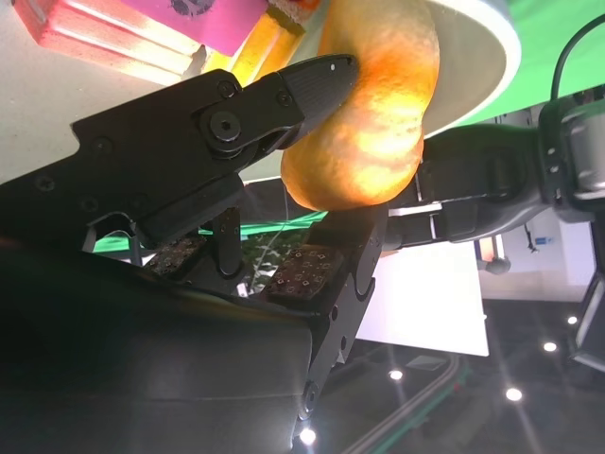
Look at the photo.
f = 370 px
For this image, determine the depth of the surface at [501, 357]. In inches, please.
about 138.7 inches

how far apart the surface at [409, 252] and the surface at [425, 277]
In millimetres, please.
about 171 millimetres

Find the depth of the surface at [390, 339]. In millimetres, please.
about 2392 millimetres

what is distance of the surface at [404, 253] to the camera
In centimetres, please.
about 218.1 centimetres

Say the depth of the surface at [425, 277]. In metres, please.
about 2.106 metres

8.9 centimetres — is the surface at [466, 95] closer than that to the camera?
nope

